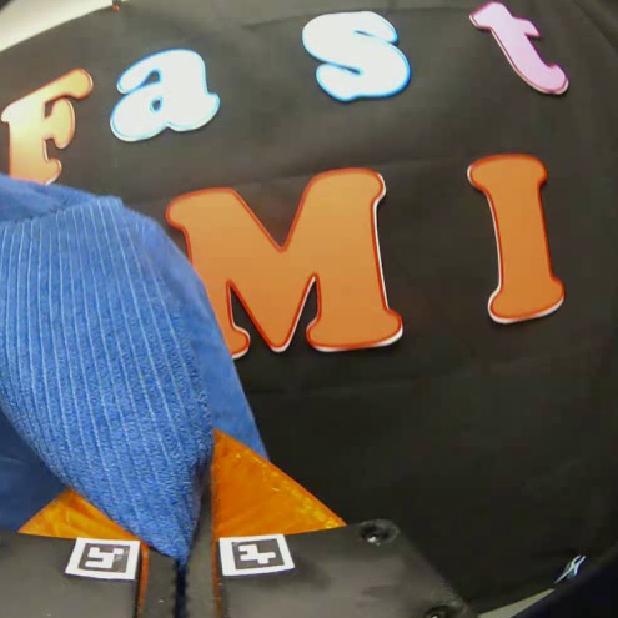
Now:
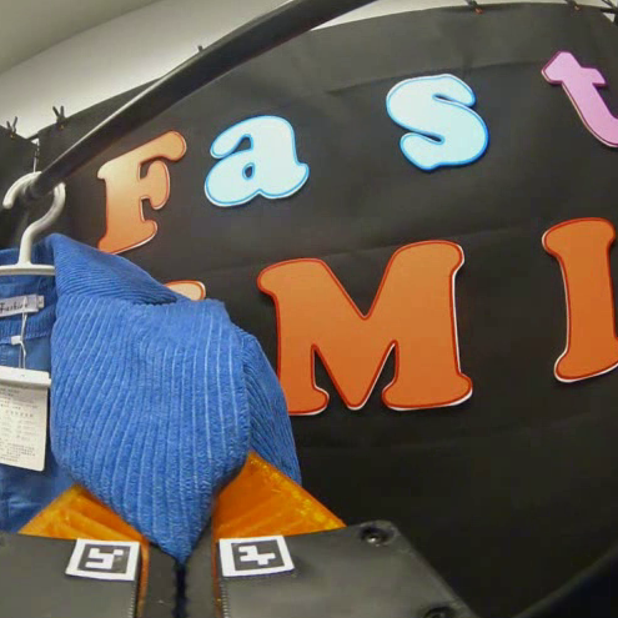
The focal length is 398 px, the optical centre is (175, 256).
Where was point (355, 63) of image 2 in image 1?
[272, 0]
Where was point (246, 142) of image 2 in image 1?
[154, 76]
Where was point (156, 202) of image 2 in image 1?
[60, 141]
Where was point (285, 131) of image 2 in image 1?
[195, 63]
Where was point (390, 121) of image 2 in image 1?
[306, 53]
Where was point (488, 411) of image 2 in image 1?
[421, 351]
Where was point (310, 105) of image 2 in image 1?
[222, 38]
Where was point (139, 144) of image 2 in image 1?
[43, 84]
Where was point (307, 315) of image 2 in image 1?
[220, 248]
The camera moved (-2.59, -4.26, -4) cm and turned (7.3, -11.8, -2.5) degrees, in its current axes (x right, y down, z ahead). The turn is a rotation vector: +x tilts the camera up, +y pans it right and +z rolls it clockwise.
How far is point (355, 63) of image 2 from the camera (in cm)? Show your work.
Match in image 1: (272, 0)
Lens distortion: too large to triangulate
Depth ≈ 79.8 cm
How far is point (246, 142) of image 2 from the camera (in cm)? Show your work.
Match in image 1: (154, 76)
Lens distortion: too large to triangulate
Depth ≈ 89.5 cm
